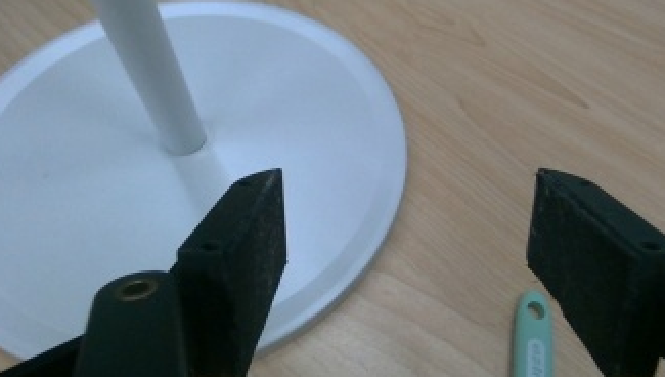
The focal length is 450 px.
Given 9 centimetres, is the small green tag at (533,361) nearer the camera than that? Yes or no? no
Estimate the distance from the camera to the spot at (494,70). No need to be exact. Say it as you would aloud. twenty-five centimetres
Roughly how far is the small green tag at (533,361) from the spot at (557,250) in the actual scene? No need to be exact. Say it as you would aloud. ten centimetres
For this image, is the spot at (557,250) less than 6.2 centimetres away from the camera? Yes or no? no
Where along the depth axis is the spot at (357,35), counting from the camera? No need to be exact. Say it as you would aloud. twenty-seven centimetres
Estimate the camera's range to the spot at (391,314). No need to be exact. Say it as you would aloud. eighteen centimetres
